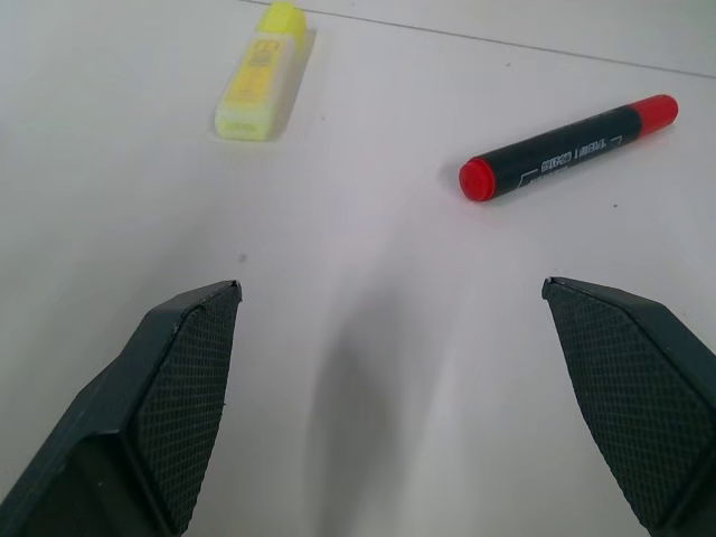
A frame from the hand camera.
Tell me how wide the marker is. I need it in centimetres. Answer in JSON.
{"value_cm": 1.8}
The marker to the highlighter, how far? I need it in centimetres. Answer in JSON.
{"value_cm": 14.6}
